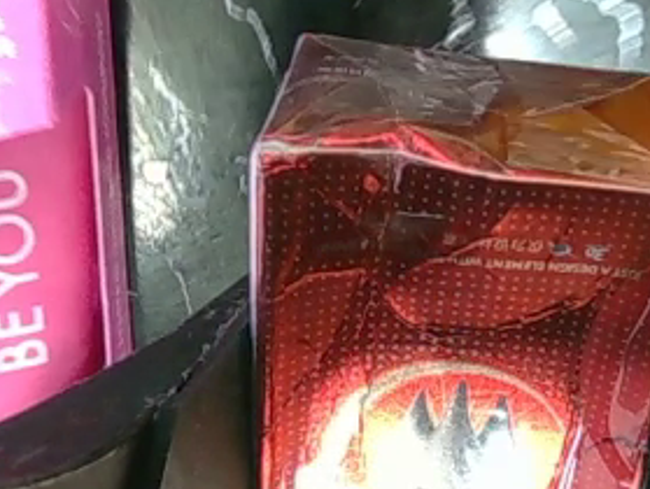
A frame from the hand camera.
[request] How far back is the spot at pixel 43,247 relative to the spot at pixel 483,287, as seen by the camera, in centimeters?
[reply] 8.3
[request] How far back is the spot at pixel 1,371 relative to the spot at pixel 315,329, as seen by the camera, in centimeters?
[reply] 8.0
[request] I'd like the distance from the camera to the spot at pixel 567,126. In centimeters, please.
[reply] 10.7
[request] I want to know how far the spot at pixel 460,3 is from the camera. In centimeters, please.
[reply] 18.8
